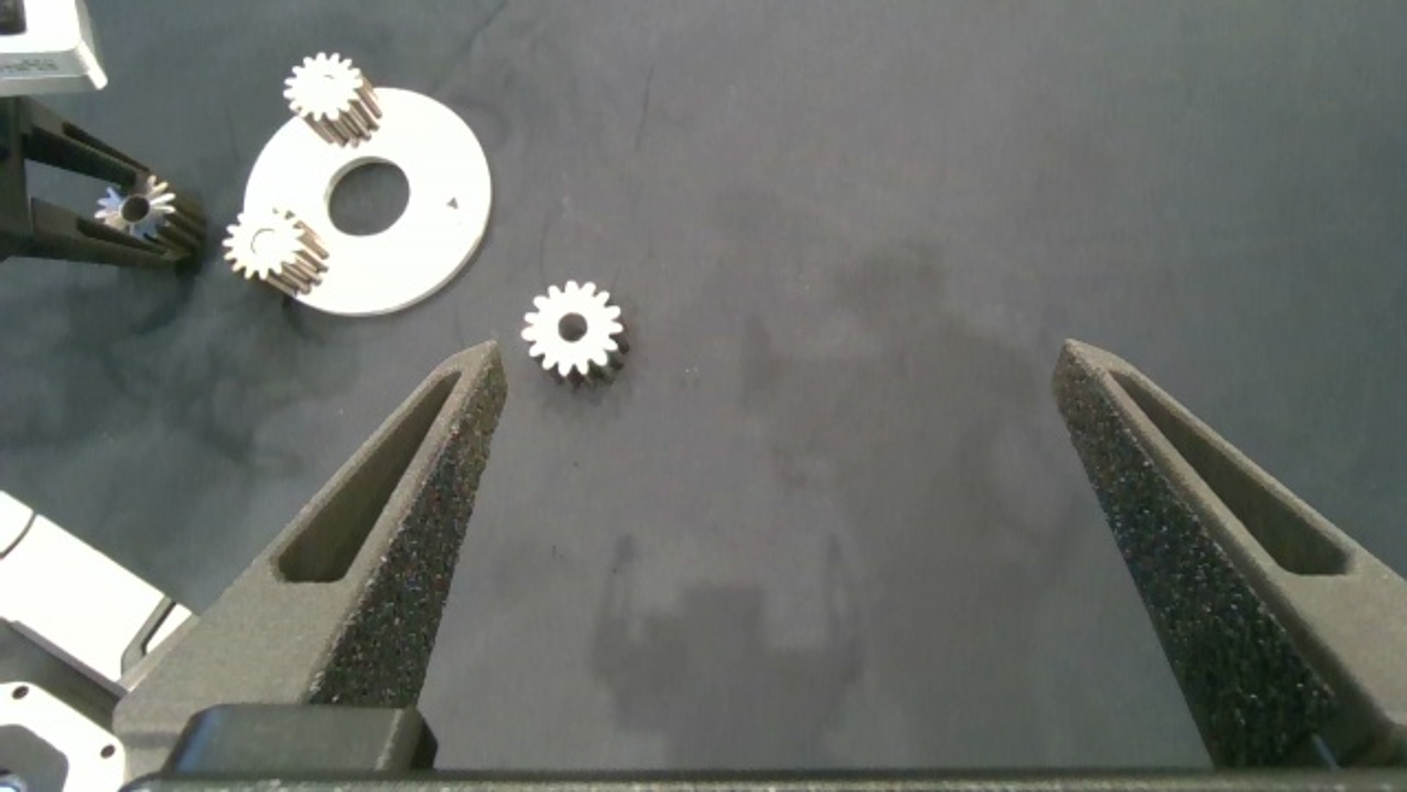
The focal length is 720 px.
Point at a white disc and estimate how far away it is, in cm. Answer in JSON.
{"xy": [392, 265], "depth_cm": 39.0}
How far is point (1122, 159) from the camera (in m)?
0.410
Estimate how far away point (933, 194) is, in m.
0.406
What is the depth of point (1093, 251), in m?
0.398
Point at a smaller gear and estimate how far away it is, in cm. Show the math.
Position in the image: (275, 251)
Endpoints: (265, 280), (291, 215)
Size in the image = √((291 − 265)² + (280 − 215)²) = 70 px
True size ≈ 3.6 cm
Distance from the camera = focal length × true size / size in the image = 720 × 3.6 / 70 = 37.0 cm
